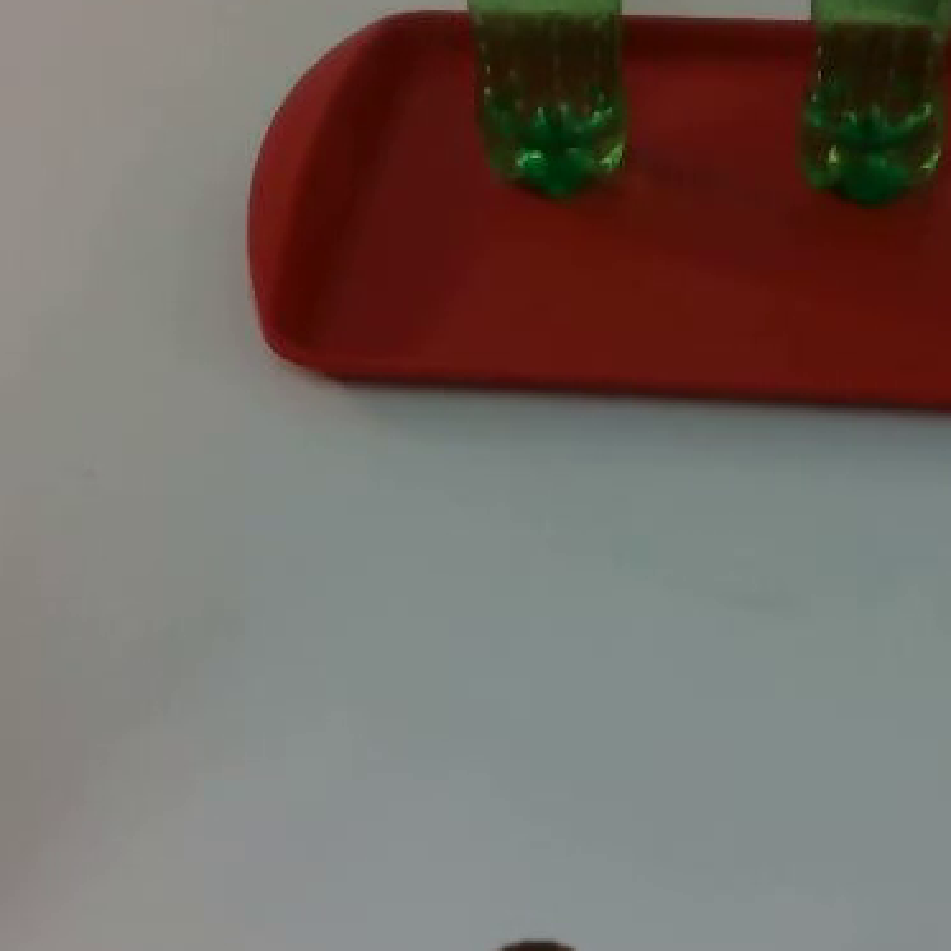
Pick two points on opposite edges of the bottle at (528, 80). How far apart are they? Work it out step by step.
Physical span ≈ 5.9 cm
Opposite edges: (477, 82), (620, 77)
Span in pixels = sqrt((620 - 477)^2 + (82 - 77)^2) = 143 px
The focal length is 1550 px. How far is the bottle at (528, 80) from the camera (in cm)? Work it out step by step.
Depth = focal length * physical span / span in pixels = 1550 * 5.9 / 143 = 64.0 cm
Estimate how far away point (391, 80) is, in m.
0.719
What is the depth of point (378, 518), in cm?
55.0
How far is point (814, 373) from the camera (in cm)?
59.0
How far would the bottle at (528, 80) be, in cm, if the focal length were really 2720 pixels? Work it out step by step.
Depth = focal length * physical span / span in pixels = 2720 * 5.9 / 143 = 112.2 cm
